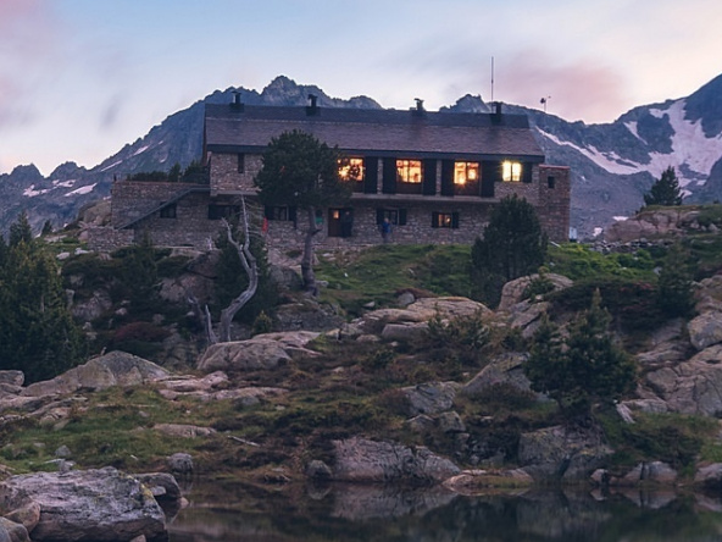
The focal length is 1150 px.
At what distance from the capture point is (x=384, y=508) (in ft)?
164

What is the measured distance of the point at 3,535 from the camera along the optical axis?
34.2 m

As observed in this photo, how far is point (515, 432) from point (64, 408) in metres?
24.0

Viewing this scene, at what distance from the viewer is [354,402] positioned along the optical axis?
62.6 metres

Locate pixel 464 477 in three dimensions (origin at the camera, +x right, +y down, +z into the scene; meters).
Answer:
(5.21, 10.89, 59.40)

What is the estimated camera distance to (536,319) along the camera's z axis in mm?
69396

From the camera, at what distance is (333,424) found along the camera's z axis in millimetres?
60969

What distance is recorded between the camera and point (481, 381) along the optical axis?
213ft

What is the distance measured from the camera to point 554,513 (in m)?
50.0

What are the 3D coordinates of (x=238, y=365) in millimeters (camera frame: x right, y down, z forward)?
(-7612, 5888, 69091)

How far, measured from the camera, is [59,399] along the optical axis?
59.3m

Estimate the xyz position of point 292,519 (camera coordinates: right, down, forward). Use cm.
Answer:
(-286, 1008, 4527)

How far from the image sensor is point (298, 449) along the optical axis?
59.2 meters
